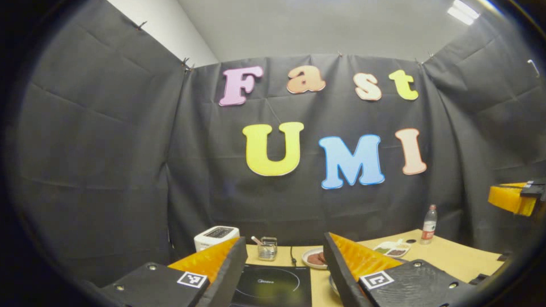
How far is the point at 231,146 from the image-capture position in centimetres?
105.6

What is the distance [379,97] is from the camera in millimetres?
1032

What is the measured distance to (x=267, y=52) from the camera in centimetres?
254.0

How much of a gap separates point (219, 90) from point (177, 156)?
598 millimetres

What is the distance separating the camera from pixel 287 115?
107.1cm

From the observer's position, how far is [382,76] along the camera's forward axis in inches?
42.28

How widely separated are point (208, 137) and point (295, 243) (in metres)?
0.895

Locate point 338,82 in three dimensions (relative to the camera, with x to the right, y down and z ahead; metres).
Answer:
(0.446, -0.550, 1.098)

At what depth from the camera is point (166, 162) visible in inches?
41.32

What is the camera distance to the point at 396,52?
201.7 centimetres

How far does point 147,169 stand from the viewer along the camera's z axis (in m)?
0.859

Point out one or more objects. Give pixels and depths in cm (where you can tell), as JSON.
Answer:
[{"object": "toaster", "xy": [215, 235], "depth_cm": 64.4}, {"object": "tray", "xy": [393, 248], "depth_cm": 60.3}, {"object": "small glass holder", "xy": [267, 248]}, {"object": "cooktop", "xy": [270, 294]}, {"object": "plate", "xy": [308, 260], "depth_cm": 66.8}, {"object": "bottle", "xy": [428, 225], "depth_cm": 53.3}]

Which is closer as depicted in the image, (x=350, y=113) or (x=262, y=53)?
(x=350, y=113)

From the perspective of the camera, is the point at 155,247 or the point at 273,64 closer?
the point at 155,247

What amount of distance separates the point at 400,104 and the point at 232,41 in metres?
2.594

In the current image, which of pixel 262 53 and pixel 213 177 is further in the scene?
pixel 262 53

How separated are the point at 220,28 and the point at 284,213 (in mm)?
2851

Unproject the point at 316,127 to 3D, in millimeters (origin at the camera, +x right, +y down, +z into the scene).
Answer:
(255, -175, 1030)
